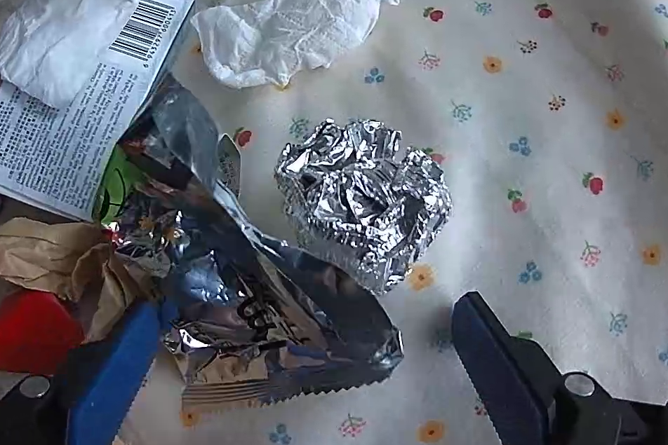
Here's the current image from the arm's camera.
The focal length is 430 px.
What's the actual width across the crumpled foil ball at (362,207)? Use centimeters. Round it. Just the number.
4
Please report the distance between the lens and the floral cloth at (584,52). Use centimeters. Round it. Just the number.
13
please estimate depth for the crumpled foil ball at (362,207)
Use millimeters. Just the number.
101
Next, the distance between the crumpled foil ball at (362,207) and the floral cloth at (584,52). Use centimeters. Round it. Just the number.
11
